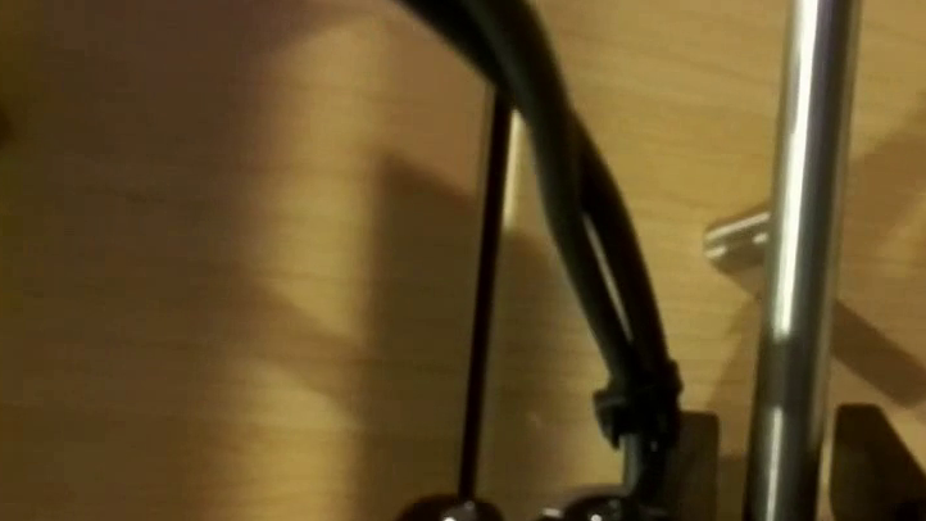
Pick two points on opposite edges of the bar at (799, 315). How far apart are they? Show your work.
Real span ≈ 1.1 cm
Endpoints: (763, 312), (829, 318)
Apparent span = sqrt((829 - 763)^2 + (318 - 312)^2) = 66 px
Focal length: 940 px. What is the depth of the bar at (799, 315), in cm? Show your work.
Depth = focal length * real span / apparent span = 940 * 1.1 / 66 = 15.7 cm
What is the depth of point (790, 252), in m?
0.152
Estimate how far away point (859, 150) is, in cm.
19.9
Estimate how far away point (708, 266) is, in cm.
18.4
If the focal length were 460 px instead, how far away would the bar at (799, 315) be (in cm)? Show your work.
Depth = focal length * real span / apparent span = 460 * 1.1 / 66 = 7.7 cm
